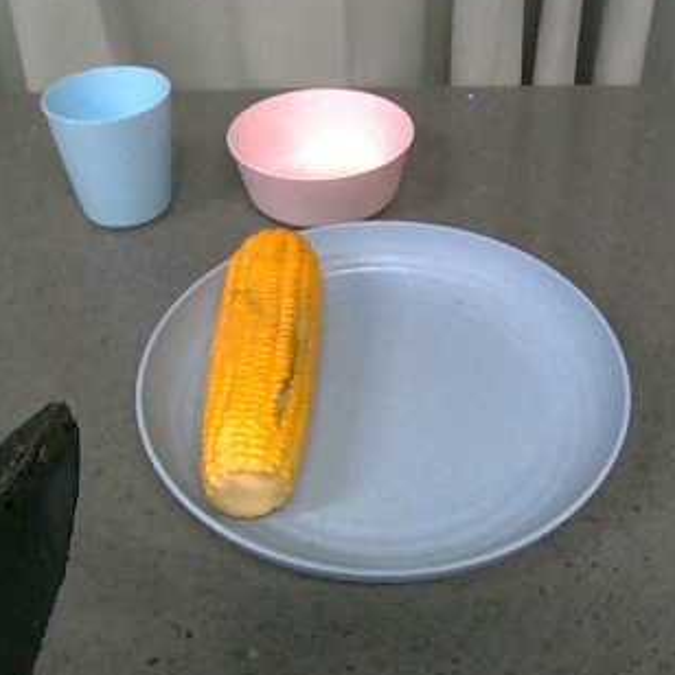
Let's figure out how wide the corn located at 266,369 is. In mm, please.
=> Approx. 46 millimetres
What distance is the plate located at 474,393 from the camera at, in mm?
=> Approx. 417 millimetres
